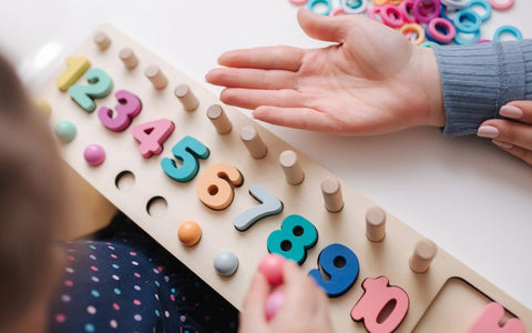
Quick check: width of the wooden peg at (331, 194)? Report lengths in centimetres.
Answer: 1.2 cm
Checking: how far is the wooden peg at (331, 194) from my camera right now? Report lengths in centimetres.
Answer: 55.6 cm
